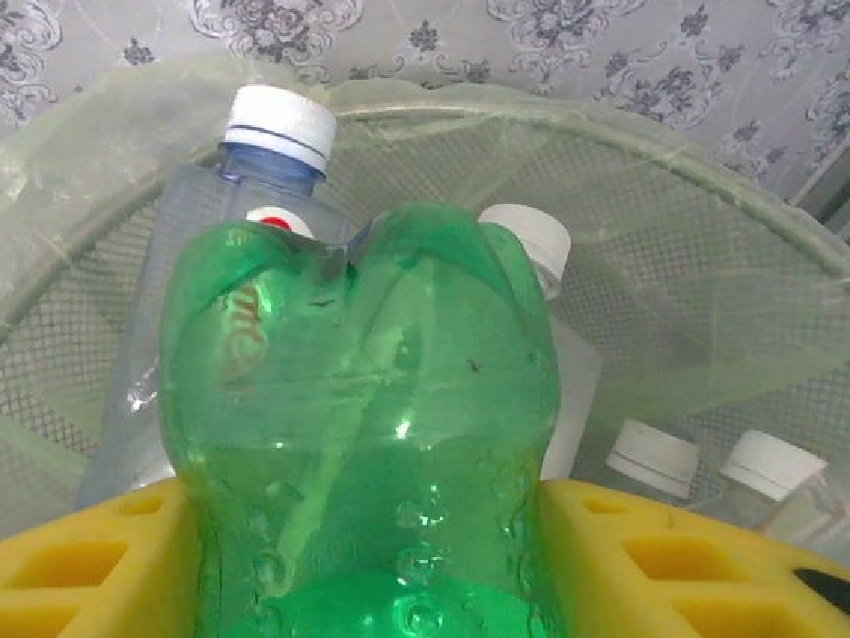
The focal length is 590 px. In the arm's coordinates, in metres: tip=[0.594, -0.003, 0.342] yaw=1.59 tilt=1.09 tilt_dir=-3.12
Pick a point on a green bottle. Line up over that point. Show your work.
Green bottle: at (359, 395)
Spot straight below the gripper: (376, 507)
Gap right in the image: about -0.002 m
Gap up in the image: about 0.006 m
Image right, in the arm's axes = (cos(yaw), sin(yaw)) = (cos(1.59), sin(1.59)) = (-0.019, 1.000)
Image up, in the arm's axes = (-sin(yaw), cos(yaw)) = (-1.000, -0.019)
Move = gap right * image right + gap up * image up = -0.002 * (-0.019, 1.000) + 0.006 * (-1.000, -0.019) = (-0.006, -0.002) m
New position = tip + move = (0.594, -0.003) + (-0.006, -0.002) = (0.588, -0.005) m
Distance to move = sqrt((-0.006)^2 + (-0.002)^2) = 0.006 m
Already lined up (within 0.02 m)? 0.006 < 0.02, so yes
